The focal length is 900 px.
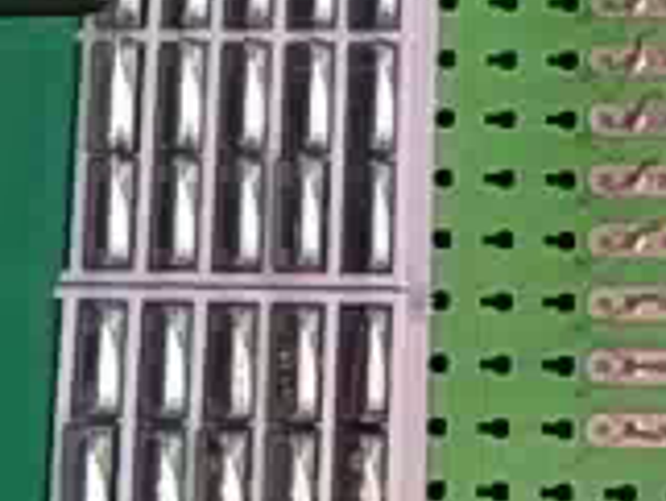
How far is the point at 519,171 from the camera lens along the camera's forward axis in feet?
2.325

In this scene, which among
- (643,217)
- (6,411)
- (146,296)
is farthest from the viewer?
(643,217)

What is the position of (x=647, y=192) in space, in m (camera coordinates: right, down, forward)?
(0.250, -0.047, 0.683)

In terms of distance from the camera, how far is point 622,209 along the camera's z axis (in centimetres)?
68.6

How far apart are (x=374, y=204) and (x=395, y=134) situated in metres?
0.047

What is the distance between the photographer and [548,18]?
721mm

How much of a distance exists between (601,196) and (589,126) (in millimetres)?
59

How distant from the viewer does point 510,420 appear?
0.682 meters

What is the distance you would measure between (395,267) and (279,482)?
151mm

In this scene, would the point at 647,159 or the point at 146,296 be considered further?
the point at 647,159

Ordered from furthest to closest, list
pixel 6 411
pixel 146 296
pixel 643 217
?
pixel 643 217 → pixel 146 296 → pixel 6 411

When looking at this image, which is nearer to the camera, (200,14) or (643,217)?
(200,14)

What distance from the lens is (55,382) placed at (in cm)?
60.0

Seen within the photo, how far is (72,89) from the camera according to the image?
62.8 cm

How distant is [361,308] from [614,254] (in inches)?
9.27

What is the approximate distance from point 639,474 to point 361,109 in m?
0.346

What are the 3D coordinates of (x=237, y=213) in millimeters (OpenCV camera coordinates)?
(-57, -23, 593)

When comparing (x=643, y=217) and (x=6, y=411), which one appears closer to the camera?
(x=6, y=411)

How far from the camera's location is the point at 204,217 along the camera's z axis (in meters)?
0.598

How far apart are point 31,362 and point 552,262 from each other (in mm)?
373

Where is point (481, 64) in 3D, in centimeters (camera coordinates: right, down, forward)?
(12.3, -15.2, 72.8)

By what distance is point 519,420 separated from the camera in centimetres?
68.1

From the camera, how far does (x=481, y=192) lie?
71.3 centimetres
